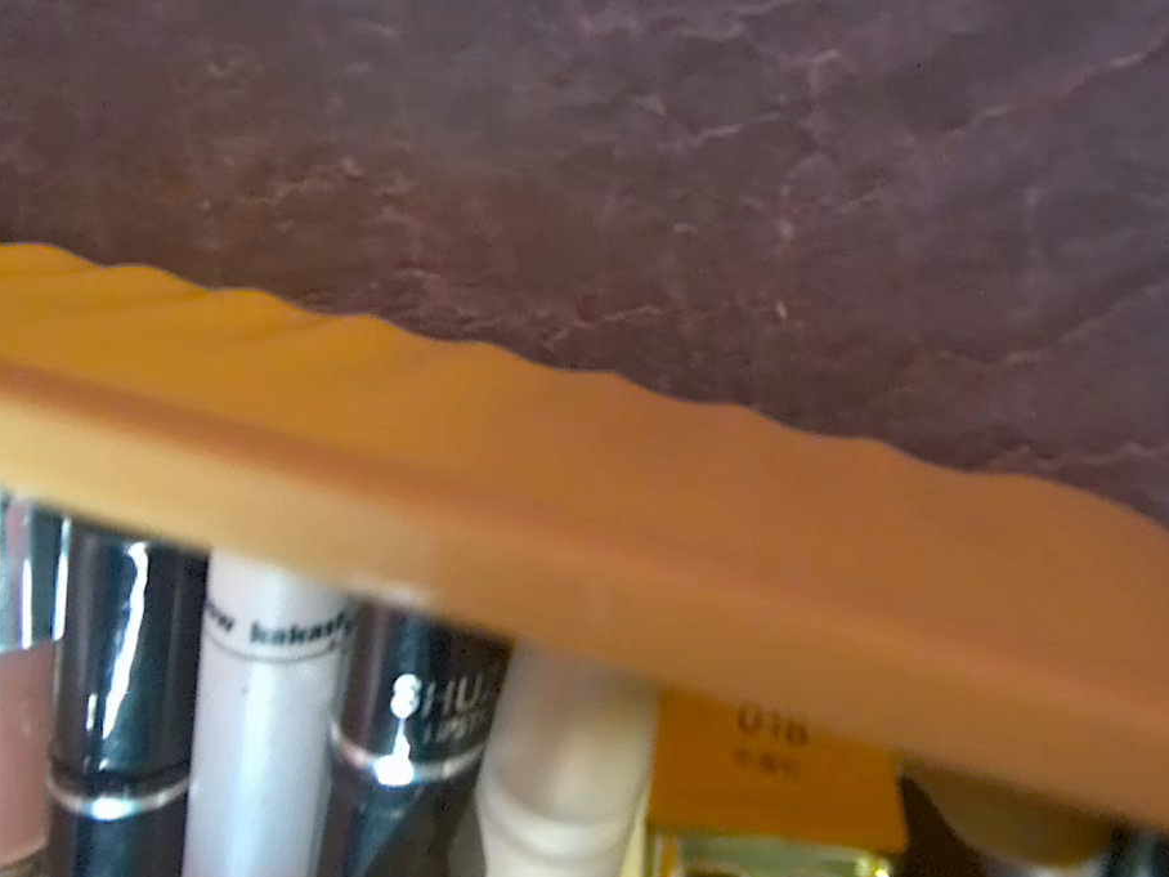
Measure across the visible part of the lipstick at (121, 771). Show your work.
Real span ~ 1.8 cm
Edge pixels: (50, 767), (186, 776)
Span in pixels = sqrt((186 - 50)**2 + (776 - 767)**2) = 136 px
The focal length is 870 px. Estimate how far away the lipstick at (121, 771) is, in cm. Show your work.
Depth = focal length * real span / span in pixels = 870 * 1.8 / 136 = 11.5 cm
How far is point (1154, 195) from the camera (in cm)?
9.6
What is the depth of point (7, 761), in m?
0.122
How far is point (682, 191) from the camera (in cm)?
10.6
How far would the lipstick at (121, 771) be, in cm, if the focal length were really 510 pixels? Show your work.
Depth = focal length * real span / span in pixels = 510 * 1.8 / 136 = 6.8 cm
